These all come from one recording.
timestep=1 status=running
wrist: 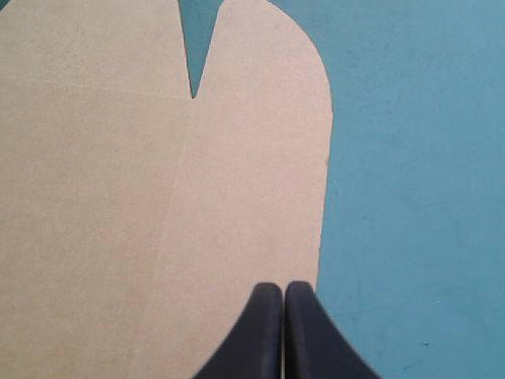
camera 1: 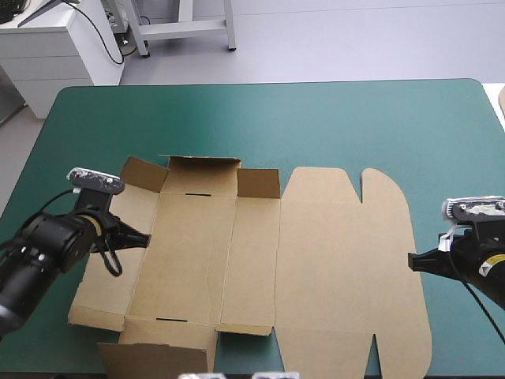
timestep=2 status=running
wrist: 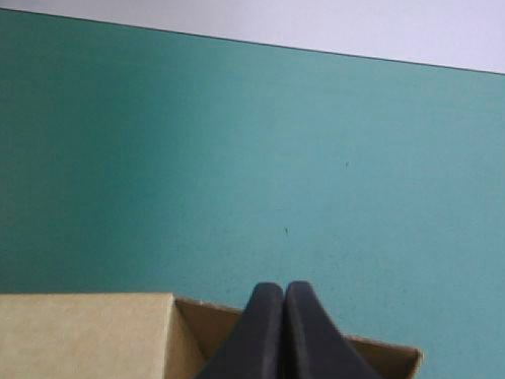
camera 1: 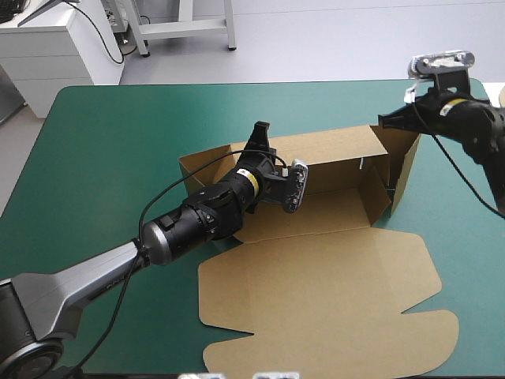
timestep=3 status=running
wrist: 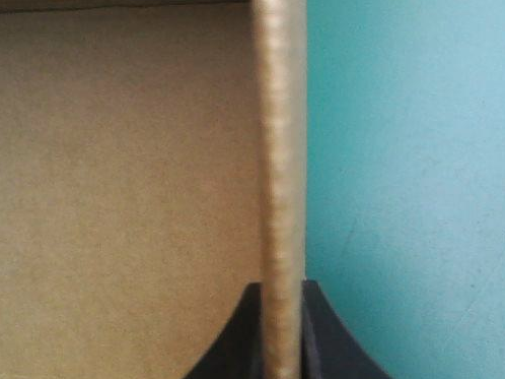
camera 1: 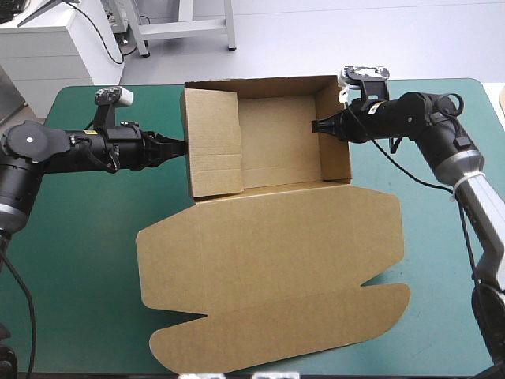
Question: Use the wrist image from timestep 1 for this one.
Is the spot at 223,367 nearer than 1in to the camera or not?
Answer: nope

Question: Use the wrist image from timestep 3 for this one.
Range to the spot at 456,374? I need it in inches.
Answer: 11.2in

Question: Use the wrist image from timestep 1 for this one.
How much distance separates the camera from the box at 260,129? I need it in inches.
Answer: 13.8in

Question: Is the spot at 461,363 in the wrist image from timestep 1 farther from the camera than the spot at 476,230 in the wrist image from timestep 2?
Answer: nope

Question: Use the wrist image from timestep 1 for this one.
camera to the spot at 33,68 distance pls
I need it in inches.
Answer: 14.7in

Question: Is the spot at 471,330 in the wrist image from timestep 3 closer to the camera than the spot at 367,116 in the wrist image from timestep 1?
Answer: yep

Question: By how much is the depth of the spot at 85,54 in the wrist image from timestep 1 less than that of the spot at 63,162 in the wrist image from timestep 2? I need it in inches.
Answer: 3.2in

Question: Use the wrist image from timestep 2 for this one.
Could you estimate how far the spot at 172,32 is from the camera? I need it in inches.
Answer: 21.2in

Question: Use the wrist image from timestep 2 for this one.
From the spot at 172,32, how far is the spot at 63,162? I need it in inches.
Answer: 7.3in

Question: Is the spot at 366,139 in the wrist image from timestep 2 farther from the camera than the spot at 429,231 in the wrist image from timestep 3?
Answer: yep

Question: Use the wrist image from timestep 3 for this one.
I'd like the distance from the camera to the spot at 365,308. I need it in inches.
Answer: 12.3in

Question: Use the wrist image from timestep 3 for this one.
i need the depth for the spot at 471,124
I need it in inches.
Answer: 13.0in

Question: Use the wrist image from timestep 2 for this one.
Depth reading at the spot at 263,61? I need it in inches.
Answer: 20.5in

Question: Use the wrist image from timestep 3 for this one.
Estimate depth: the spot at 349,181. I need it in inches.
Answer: 13.6in

